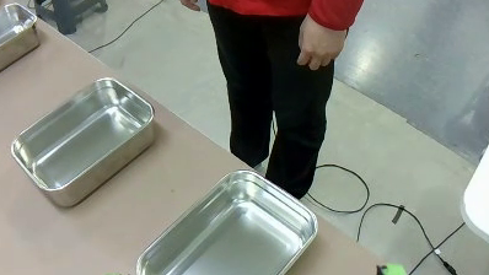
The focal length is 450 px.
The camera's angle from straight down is 40 degrees.
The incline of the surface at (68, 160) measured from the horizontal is 7 degrees.
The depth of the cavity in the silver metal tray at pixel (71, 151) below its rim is 49 millimetres.
